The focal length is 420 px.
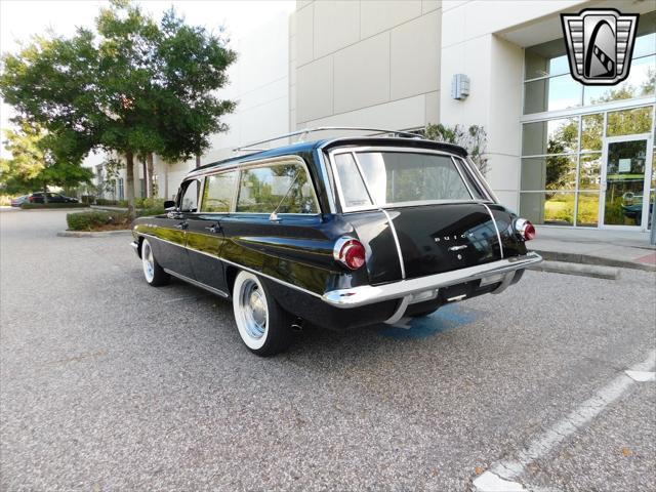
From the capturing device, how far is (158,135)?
14078 millimetres

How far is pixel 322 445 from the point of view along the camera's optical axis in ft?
7.61

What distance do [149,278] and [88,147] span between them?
35.9 feet

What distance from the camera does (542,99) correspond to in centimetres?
1255

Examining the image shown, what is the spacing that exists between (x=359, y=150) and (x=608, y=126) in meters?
11.2

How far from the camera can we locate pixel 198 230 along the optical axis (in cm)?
448

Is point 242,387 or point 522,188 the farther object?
point 522,188

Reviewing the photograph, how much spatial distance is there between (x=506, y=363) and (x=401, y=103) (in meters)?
12.1

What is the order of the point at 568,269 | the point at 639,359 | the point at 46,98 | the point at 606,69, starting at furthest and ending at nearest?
the point at 46,98 → the point at 606,69 → the point at 568,269 → the point at 639,359

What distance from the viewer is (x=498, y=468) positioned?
209cm

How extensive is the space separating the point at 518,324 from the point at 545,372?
3.88 ft

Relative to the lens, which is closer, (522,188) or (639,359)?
(639,359)

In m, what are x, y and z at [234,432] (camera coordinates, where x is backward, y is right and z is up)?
(-2.46, -0.55, -1.09)

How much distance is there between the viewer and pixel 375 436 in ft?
7.85

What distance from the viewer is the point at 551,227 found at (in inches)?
495

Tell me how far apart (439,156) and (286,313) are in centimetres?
193

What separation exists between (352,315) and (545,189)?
39.6 ft

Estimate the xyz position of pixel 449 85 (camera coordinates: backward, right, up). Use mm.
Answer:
(-12258, 3538, 4673)

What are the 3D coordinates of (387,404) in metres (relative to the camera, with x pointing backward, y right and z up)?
(-2.74, 0.39, -1.03)

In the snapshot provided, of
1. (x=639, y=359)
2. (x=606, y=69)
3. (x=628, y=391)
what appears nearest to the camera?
(x=628, y=391)

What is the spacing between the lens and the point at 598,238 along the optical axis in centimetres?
1009

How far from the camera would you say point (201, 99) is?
15.5 meters
